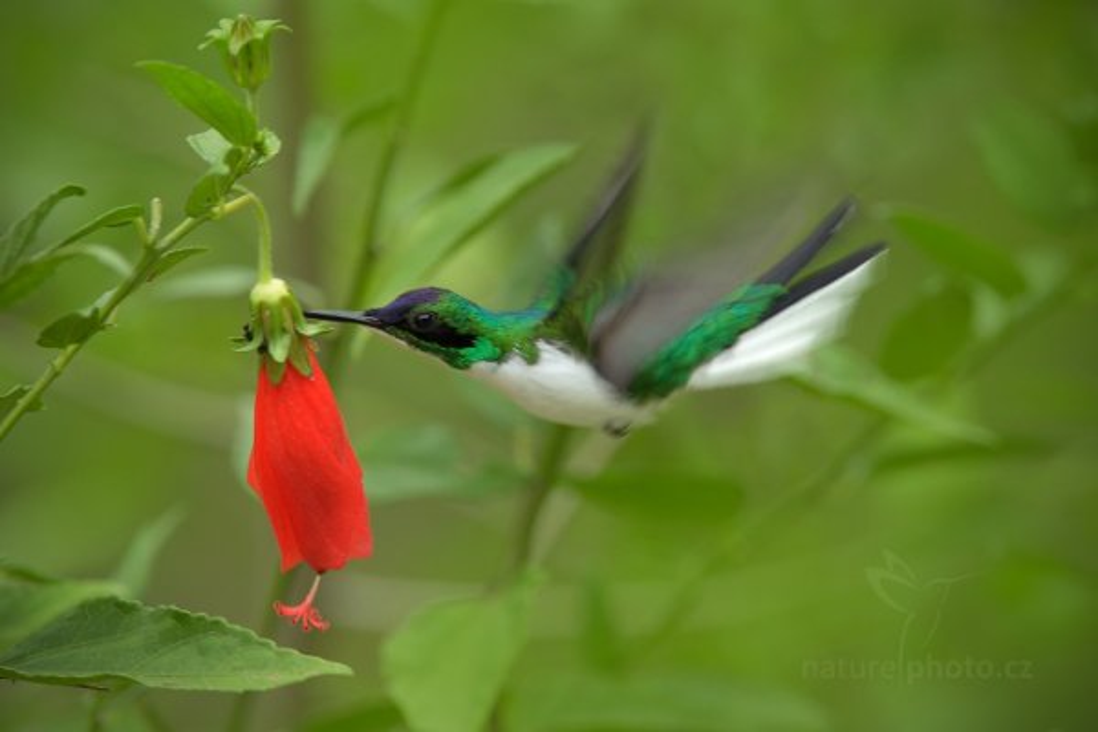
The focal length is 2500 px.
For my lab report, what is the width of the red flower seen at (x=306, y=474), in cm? 2.0
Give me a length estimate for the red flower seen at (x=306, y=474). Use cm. 5.1
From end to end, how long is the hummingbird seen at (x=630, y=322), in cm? 10.7
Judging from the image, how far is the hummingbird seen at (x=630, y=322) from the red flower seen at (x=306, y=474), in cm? 7.4
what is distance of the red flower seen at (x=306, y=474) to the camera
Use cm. 44.3
